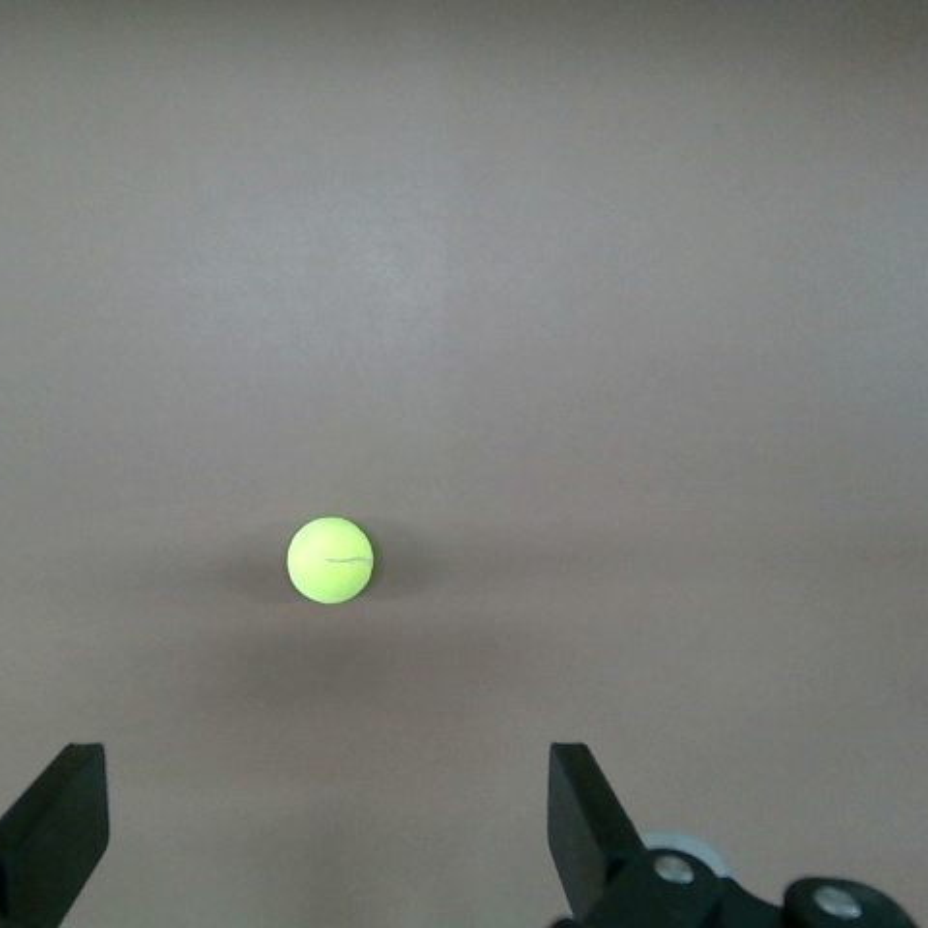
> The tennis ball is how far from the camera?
Looks like 0.571 m.
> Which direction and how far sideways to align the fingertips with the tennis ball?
0.027 m left or so.
